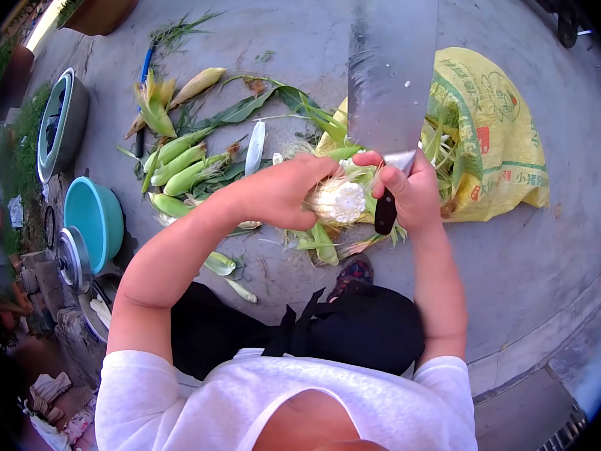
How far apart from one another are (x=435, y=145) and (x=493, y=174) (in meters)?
0.186

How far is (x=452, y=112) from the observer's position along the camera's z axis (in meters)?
0.364

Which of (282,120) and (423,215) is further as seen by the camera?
(282,120)

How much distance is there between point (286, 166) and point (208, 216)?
10.0cm

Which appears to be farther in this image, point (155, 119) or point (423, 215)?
point (155, 119)

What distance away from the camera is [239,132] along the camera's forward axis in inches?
23.89

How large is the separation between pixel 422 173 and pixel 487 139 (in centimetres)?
36.4

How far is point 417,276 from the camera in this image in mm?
292

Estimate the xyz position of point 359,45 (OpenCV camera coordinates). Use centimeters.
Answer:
(6.1, -17.9, 17.2)

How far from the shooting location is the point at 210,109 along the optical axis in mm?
605

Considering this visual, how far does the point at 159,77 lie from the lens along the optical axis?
0.595 m

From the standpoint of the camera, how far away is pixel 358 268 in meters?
0.596

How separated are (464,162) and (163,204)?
2.599 ft

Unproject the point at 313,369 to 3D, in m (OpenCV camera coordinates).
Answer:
(0.017, 0.169, 0.232)

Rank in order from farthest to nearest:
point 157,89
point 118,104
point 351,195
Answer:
point 118,104
point 157,89
point 351,195

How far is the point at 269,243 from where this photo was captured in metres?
0.648

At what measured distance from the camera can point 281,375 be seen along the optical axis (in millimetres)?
235

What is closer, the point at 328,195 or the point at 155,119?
the point at 328,195

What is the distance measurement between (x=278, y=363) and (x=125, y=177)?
2.788 feet

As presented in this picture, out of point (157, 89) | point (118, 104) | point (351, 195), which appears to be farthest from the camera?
point (118, 104)

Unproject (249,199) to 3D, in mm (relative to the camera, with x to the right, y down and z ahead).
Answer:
(-53, -27, 237)

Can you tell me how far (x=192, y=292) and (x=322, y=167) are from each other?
43.1cm

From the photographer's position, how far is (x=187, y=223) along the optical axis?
23.3cm
